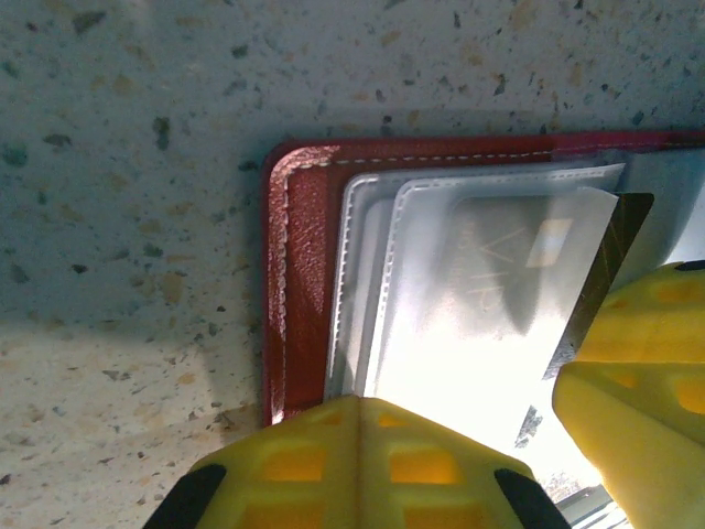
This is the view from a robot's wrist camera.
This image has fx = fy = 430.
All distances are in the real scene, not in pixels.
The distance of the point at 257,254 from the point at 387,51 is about 0.039 metres.
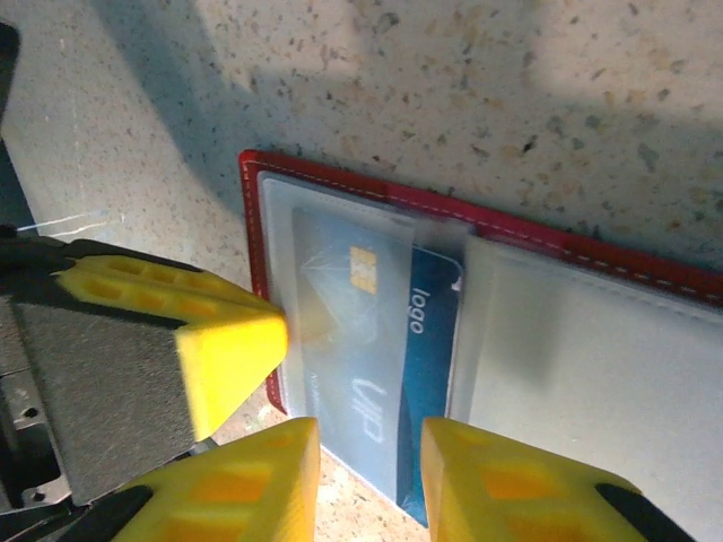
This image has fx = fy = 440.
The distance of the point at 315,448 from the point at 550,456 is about 0.043 metres.
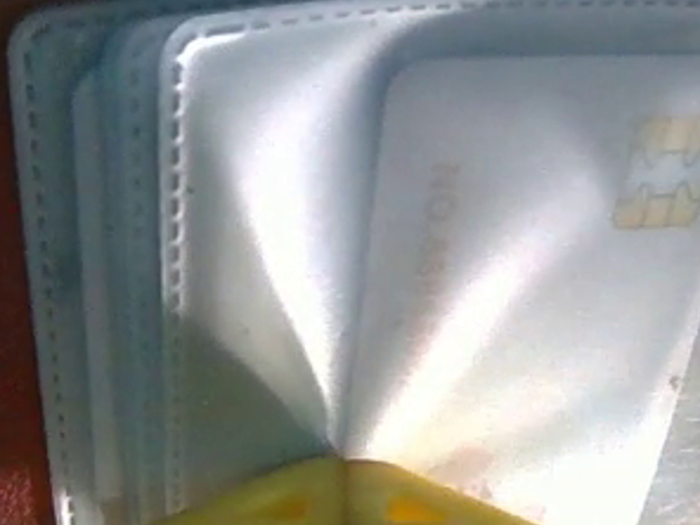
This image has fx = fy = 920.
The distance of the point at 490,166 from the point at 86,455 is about 0.043 metres.
